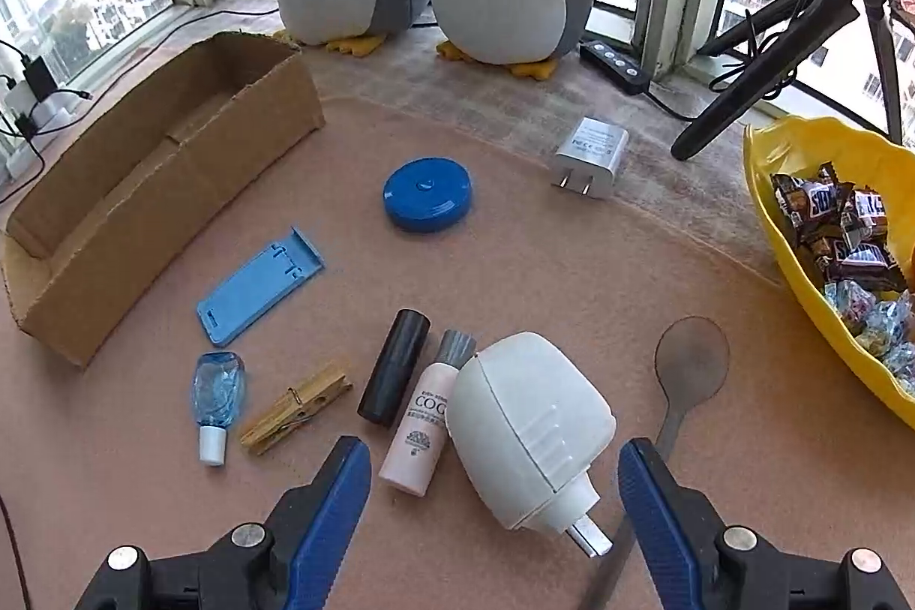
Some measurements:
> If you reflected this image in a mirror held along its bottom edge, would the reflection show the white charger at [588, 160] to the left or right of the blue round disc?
Right.
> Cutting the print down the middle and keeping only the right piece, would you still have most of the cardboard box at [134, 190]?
No.
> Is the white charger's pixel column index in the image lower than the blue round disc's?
No.
